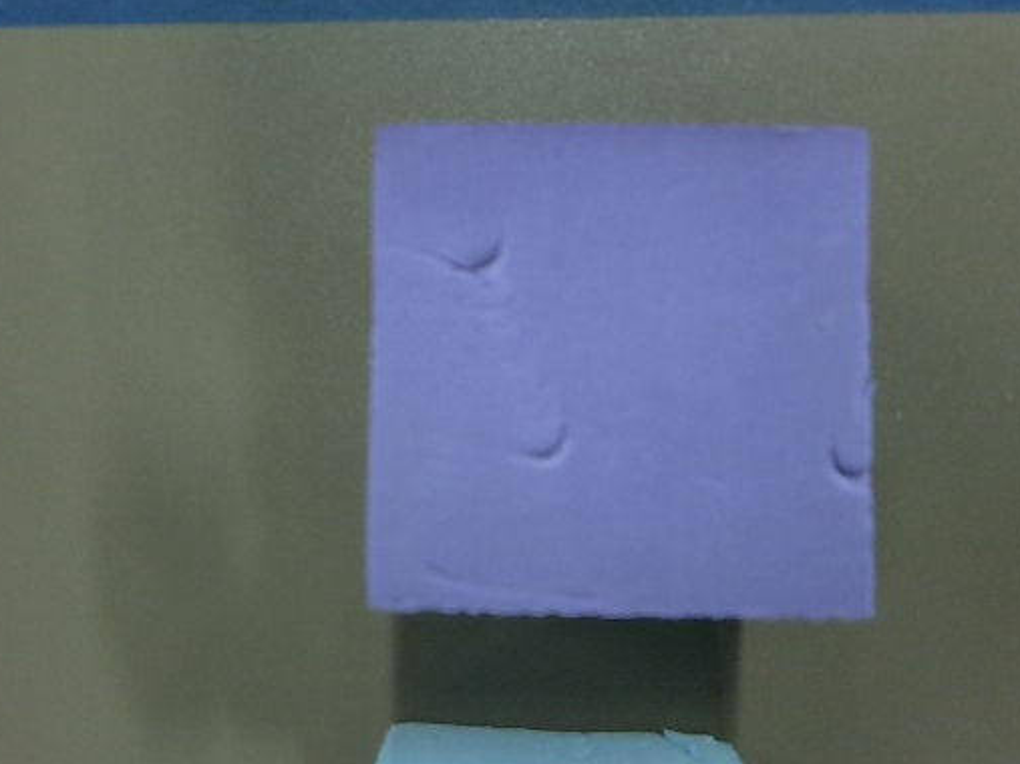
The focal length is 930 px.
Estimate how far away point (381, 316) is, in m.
0.114
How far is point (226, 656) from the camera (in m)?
0.174
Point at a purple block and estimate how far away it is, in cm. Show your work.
Pixel: (620, 415)
Edges: (373, 370), (870, 370)
Span in pixels = 870 - 373 = 497 px
Real span: about 6.0 cm
Depth = focal length * real span / span in pixels = 930 * 6.0 / 497 = 11.2 cm
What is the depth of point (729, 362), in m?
0.112
